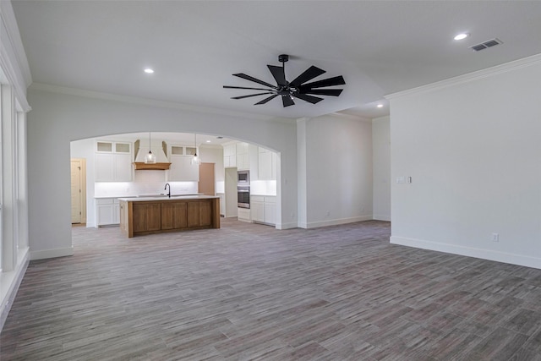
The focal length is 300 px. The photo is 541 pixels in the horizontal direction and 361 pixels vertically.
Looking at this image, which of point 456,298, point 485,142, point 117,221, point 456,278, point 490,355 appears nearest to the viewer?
point 490,355

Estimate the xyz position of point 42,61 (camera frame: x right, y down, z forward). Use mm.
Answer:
(-3170, -1658, 4164)

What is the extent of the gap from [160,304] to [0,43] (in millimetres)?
2904

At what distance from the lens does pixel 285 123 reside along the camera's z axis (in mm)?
8258

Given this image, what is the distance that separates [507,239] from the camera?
14.9ft

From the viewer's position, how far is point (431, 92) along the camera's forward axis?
5441 millimetres

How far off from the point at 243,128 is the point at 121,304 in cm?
513

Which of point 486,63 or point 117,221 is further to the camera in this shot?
point 117,221

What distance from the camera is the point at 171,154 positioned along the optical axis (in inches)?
428

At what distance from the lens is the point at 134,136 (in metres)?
9.90

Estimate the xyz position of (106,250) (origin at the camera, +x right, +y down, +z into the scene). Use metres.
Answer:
(-3.15, 1.35, 5.77)

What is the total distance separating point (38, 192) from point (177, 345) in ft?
14.4

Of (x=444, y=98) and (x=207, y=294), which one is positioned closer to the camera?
(x=207, y=294)

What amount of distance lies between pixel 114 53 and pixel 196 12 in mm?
1621

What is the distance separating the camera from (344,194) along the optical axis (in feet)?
29.5

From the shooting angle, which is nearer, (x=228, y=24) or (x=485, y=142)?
(x=228, y=24)

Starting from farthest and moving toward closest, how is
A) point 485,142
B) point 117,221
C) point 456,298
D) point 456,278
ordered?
point 117,221 → point 485,142 → point 456,278 → point 456,298

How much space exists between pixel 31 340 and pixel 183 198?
5761 mm

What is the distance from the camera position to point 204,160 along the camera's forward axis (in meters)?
12.1

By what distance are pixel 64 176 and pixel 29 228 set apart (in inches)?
39.9

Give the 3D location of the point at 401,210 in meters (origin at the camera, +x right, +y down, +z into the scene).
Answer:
(2.60, 0.59, 5.92)

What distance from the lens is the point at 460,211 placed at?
5078 mm

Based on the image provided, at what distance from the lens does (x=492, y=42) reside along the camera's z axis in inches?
148
